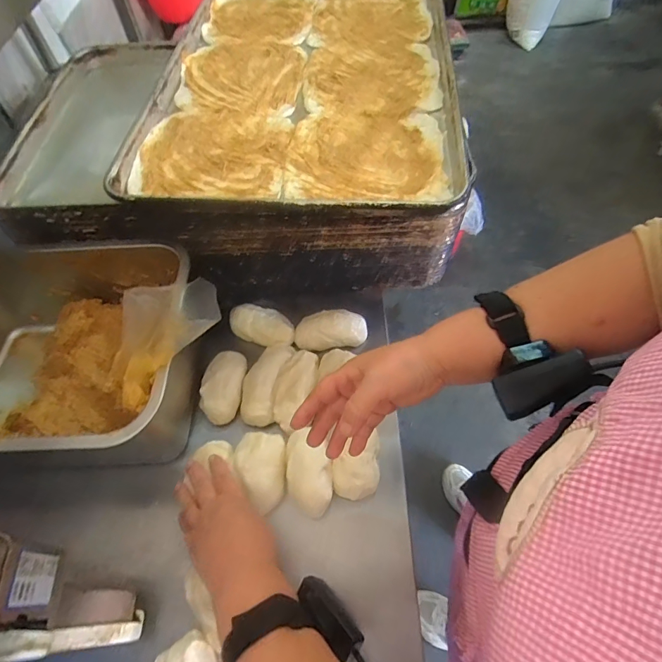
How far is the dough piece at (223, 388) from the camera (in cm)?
56.1
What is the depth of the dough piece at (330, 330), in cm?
59.1
